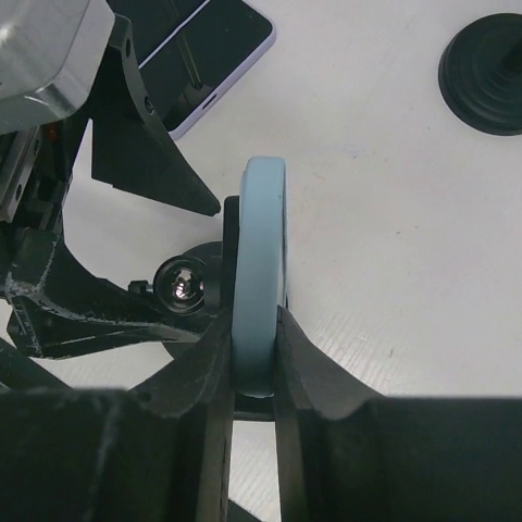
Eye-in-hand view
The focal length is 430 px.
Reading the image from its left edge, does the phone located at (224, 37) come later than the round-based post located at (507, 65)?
No
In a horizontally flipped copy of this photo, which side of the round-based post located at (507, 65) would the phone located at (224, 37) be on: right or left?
Right
